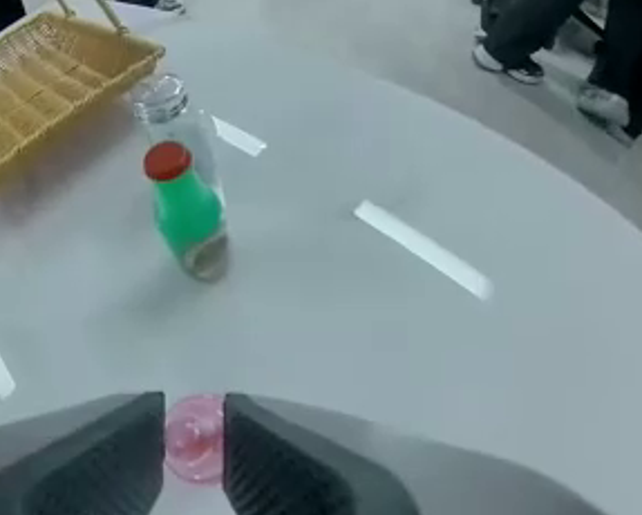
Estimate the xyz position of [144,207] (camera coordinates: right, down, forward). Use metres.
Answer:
(-0.123, -0.036, 0.213)

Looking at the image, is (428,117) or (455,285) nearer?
(455,285)

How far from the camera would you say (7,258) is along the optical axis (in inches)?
7.02

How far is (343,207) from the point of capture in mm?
232

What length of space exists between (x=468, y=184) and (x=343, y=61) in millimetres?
981

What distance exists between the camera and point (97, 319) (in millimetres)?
175

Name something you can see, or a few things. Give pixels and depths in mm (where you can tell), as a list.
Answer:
- red cap (166, 160): 122 mm
- small clear jar (166, 106)

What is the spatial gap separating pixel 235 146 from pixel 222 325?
139mm

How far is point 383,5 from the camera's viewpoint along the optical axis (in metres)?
1.274

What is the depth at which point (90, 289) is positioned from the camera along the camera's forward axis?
0.182 metres

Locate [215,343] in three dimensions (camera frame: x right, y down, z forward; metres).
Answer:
(-0.057, 0.050, 0.183)

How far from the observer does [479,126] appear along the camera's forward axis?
0.284 m

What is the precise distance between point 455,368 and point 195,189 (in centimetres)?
17.2

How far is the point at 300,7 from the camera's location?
1219 millimetres

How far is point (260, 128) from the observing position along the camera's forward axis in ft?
0.842

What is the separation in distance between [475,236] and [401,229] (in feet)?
0.173

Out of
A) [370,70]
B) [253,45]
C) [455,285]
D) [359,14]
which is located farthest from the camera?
[359,14]

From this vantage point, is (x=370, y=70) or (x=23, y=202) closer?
(x=23, y=202)
